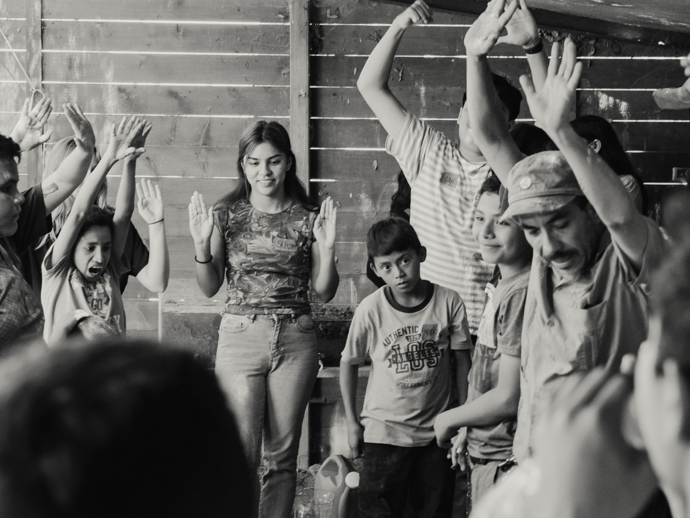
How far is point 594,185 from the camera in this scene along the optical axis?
7.28ft

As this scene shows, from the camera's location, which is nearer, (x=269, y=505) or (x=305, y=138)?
(x=269, y=505)

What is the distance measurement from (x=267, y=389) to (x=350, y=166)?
7.06 ft

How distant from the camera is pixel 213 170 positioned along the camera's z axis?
607cm

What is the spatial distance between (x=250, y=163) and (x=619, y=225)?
234cm

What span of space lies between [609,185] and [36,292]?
231 centimetres

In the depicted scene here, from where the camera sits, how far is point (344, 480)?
14.3 feet

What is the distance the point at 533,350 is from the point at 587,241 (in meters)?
0.28

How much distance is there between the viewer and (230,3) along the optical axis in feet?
19.8

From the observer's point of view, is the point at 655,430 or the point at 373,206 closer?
the point at 655,430

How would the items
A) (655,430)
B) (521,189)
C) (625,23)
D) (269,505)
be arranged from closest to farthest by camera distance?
(655,430) < (521,189) < (269,505) < (625,23)

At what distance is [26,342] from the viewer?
2.70m

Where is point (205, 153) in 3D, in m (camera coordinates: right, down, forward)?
(-0.78, -0.59, 6.06)

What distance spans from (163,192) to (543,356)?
3849mm

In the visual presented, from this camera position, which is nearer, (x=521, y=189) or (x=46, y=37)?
(x=521, y=189)

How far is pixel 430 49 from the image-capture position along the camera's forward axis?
6.12 m

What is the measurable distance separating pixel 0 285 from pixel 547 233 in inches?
53.0

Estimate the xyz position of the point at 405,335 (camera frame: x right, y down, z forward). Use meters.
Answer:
(0.22, 0.27, 3.92)

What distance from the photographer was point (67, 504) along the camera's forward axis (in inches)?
30.1

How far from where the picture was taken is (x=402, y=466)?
12.6 ft

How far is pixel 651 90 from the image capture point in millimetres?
6286

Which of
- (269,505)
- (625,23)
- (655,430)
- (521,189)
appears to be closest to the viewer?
(655,430)

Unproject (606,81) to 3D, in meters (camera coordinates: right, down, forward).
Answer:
(1.46, -1.00, 6.25)
